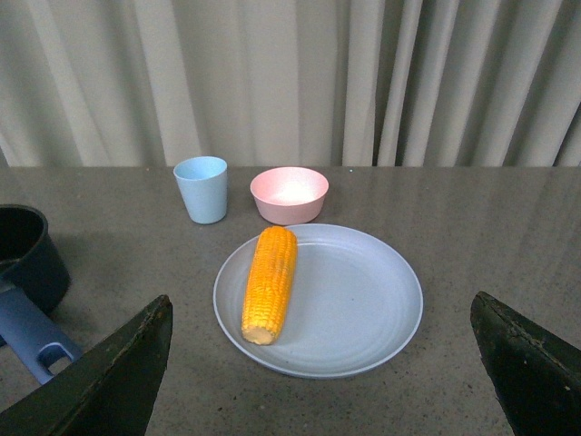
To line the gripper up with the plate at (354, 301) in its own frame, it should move 0.063m right and 0.212m down.
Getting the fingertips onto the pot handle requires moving 0.207m left, 0.141m down and 0.120m forward.
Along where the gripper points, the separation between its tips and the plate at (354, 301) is 0.234m.
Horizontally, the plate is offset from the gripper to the right.
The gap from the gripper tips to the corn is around 0.280m.
